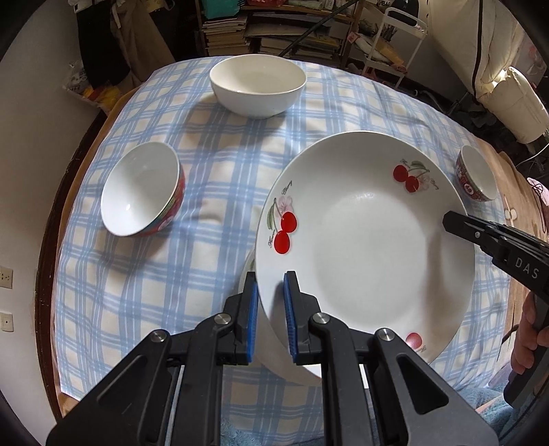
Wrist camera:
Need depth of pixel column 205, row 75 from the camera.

The z-distance from the camera to pixel column 205, row 75 is 311 mm.

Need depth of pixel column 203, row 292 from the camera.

The z-distance from the camera to pixel column 203, row 292 is 204 mm.

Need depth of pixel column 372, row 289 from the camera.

The z-distance from the camera to pixel column 372, row 289 is 141 mm.

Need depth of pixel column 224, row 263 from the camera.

The z-distance from the camera to pixel column 224, row 263 is 215 mm.

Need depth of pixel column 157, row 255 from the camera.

The z-distance from the camera to pixel column 157, row 255 is 208 mm.

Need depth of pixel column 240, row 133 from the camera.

The z-distance from the camera to pixel column 240, row 133 is 264 mm.

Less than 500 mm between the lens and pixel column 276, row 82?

yes

